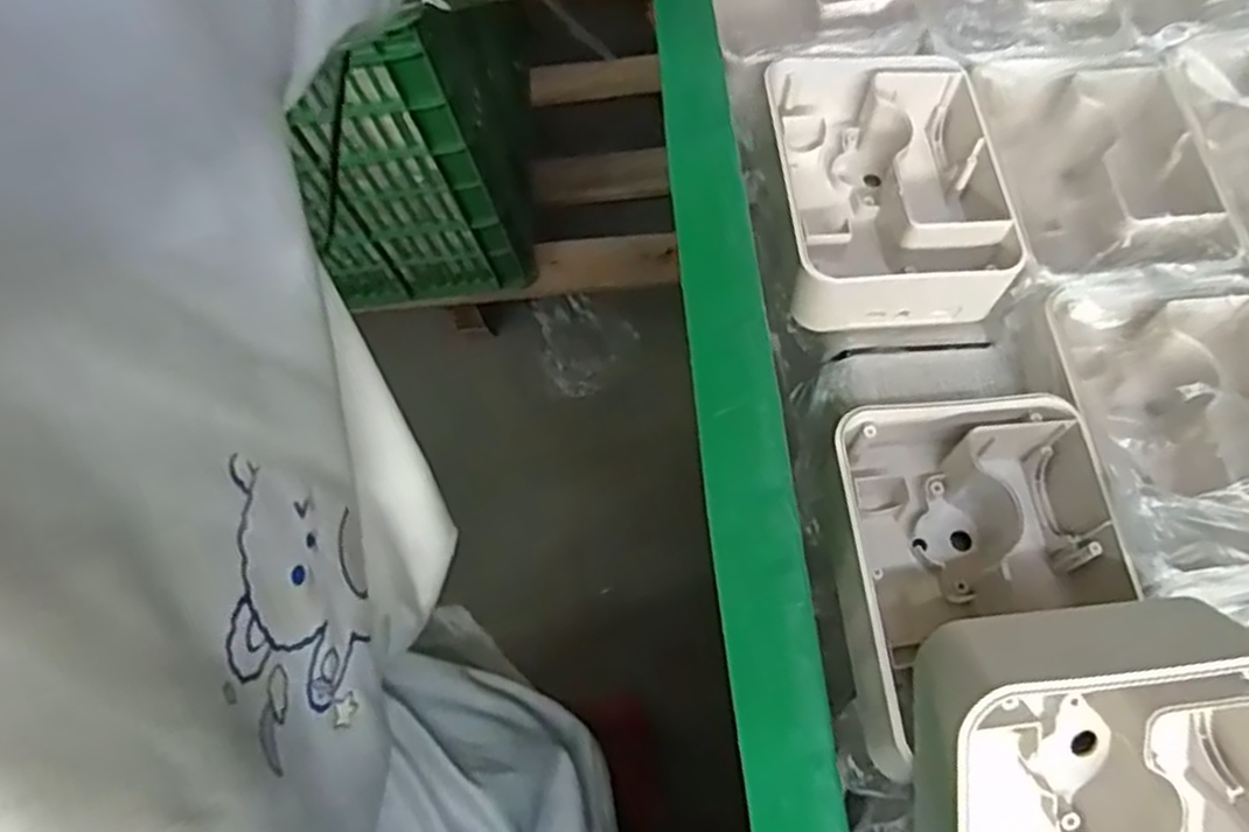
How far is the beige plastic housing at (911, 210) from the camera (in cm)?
39.3
